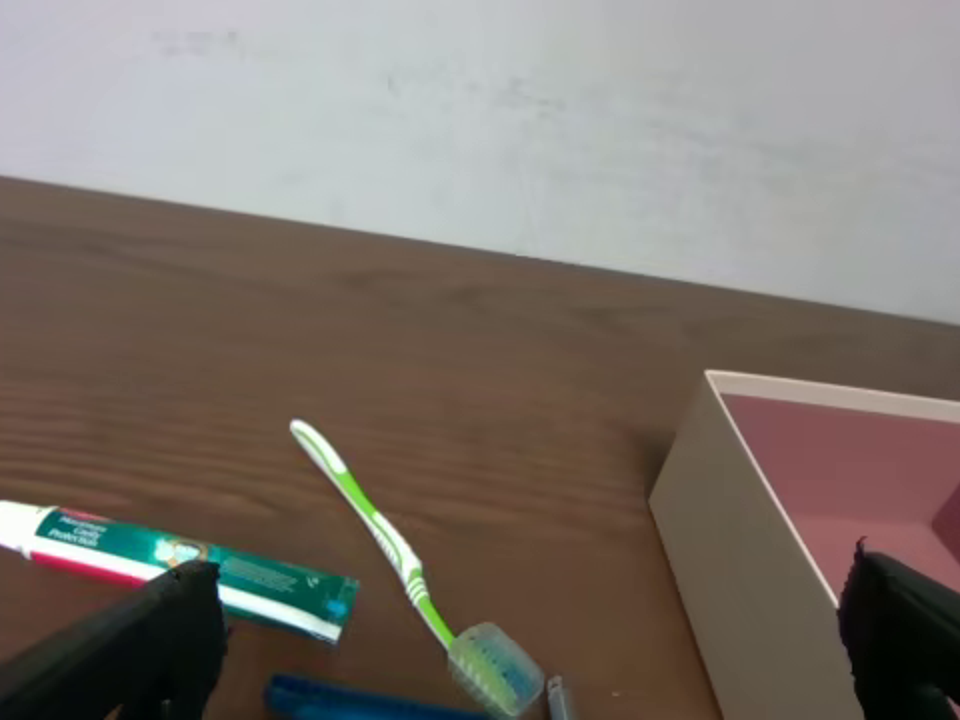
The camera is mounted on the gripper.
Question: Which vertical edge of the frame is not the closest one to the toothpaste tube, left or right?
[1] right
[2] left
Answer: 1

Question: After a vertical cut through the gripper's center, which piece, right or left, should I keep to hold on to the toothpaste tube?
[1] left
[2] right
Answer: 1

